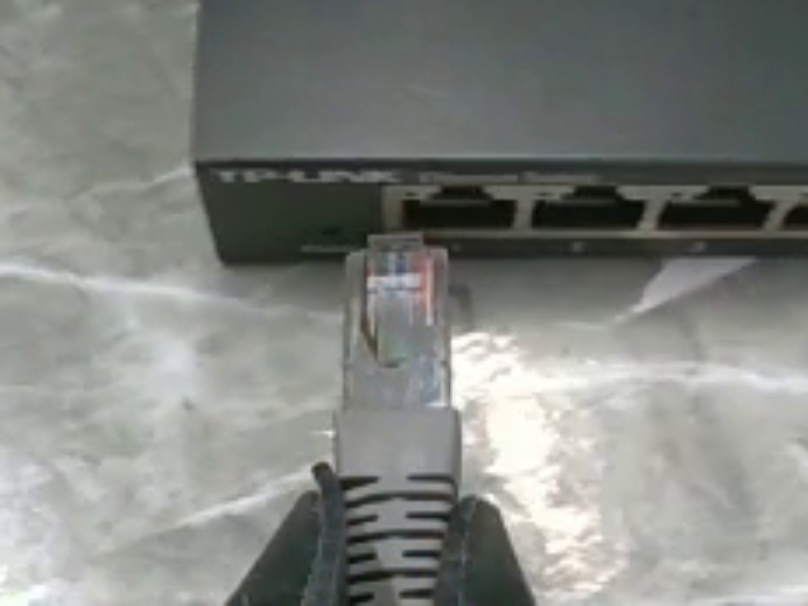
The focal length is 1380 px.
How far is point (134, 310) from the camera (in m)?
0.164
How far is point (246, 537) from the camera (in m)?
0.156
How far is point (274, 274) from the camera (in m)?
0.166
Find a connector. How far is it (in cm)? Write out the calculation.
Pixel: (400, 422)
Edges: (337, 427), (456, 427)
Apparent size = 456 - 337 = 119 px
Actual size ≈ 1.3 cm
Depth = focal length * actual size / apparent size = 1380 * 1.3 / 119 = 15.1 cm
